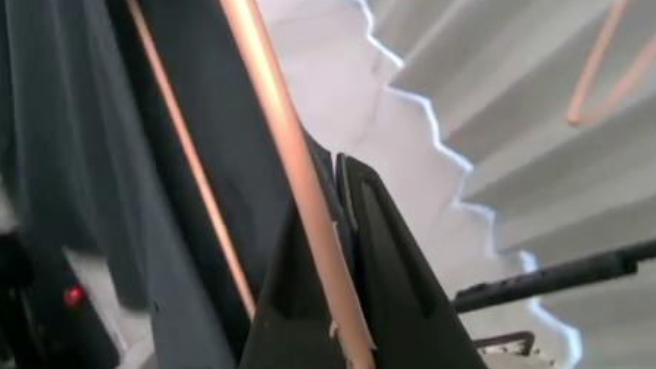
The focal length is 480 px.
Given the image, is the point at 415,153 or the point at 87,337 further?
the point at 415,153

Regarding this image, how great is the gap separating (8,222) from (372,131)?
985 mm

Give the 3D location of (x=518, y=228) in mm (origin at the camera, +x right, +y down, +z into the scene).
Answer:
(531, 124, 1372)

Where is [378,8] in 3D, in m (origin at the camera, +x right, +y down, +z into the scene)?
(0.162, -0.571, 1.551)

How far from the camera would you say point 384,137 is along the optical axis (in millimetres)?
1445

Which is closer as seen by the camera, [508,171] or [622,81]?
[622,81]

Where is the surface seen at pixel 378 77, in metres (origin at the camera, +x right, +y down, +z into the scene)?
(0.158, -0.341, 1.527)

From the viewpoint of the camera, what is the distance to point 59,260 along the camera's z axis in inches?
28.67

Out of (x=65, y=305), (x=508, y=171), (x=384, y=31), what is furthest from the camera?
(x=384, y=31)

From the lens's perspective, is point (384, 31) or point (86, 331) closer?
point (86, 331)

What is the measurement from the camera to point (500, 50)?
1283mm

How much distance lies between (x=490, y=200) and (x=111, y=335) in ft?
3.558

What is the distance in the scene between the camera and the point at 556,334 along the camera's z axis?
1.418 m

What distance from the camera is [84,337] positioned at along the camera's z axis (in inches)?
29.14

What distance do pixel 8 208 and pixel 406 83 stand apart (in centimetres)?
115.1

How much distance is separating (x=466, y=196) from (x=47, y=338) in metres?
1.143

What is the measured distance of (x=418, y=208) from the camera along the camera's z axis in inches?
54.98

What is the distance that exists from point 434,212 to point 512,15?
563mm

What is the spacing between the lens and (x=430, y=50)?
142.0 cm

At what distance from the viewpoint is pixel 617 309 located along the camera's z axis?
126.3 cm

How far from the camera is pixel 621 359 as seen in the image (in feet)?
4.274

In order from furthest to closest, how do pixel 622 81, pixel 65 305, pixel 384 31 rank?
pixel 384 31
pixel 622 81
pixel 65 305

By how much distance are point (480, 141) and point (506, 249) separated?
320 millimetres
